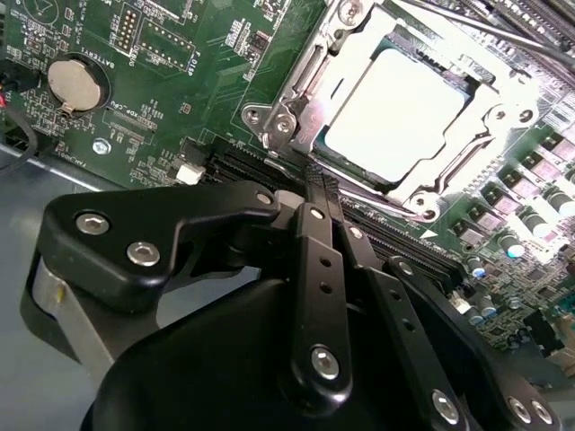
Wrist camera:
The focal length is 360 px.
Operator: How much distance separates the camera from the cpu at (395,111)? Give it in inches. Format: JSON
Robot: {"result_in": 5.3}
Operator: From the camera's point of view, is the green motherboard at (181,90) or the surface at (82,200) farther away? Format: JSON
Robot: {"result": "green motherboard at (181,90)"}
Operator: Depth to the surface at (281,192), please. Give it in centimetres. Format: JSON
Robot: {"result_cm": 13.2}
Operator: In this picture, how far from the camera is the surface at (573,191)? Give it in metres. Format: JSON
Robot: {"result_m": 0.157}
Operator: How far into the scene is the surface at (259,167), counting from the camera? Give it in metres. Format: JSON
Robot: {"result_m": 0.156}
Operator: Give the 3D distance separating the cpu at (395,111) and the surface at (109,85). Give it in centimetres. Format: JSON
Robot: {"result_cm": 11.4}
